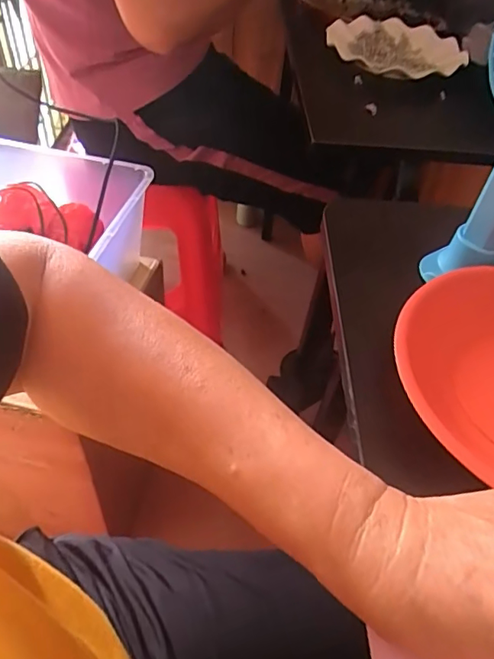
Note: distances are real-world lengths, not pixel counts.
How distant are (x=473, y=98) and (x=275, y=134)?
58.2cm

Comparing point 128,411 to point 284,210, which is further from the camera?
point 284,210

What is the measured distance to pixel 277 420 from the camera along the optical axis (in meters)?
0.246

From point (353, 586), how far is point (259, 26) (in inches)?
50.40

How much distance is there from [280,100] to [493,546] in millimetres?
1108

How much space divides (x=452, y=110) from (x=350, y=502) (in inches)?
24.00

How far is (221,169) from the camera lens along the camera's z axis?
2.935 feet

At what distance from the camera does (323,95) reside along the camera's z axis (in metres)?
0.666

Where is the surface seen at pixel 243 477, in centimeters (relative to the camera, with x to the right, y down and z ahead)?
(-0.1, 6.7, 23.3)

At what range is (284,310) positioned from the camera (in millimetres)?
1520

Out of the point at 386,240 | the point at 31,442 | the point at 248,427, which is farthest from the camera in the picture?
the point at 31,442

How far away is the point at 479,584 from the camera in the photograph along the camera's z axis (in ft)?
0.642

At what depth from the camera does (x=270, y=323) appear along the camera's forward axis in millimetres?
1443

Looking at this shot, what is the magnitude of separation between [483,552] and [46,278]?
0.238m

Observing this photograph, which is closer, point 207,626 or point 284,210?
point 207,626

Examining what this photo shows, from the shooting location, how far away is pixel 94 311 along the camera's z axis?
0.266m

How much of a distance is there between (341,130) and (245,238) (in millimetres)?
979

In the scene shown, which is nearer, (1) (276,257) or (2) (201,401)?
(2) (201,401)

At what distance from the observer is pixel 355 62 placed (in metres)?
0.642

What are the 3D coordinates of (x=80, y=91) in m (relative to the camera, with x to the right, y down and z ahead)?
(-0.251, -0.359, 0.774)

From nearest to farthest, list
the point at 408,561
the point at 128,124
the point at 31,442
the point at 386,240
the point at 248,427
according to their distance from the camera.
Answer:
the point at 408,561, the point at 248,427, the point at 386,240, the point at 31,442, the point at 128,124

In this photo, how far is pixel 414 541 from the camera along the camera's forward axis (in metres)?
0.212

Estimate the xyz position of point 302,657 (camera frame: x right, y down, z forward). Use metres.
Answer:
(0.037, 0.218, 0.345)
